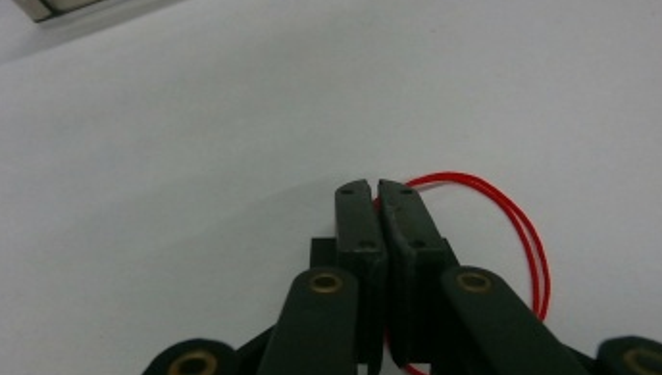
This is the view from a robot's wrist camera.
- Tell me how far it is between the spot at pixel (x=62, y=175) and the spot at pixel (x=543, y=124). Measure in inches.
= 5.5
- Does the spot at pixel (x=112, y=135) fall at a range of less than 8 inches from the camera? (Y/N)
= Y
- Estimate depth: the spot at pixel (x=480, y=89). Measure in inches.
= 5.0
- What is the Euclidean distance between the spot at pixel (x=480, y=89) and the spot at pixel (x=203, y=41)? Measure in inches.
= 3.4
- Depth estimate for the spot at pixel (x=52, y=22), please. Measure in inches.
= 5.2
- Does the spot at pixel (x=543, y=124) lie beyond 2 inches of the camera? (Y/N)
= Y
- what is distance of the spot at pixel (x=203, y=41) to the camera
Measure in inches.
= 5.2
- is the spot at pixel (x=482, y=70) further away than 3 inches from cam
(Y/N)
= Y
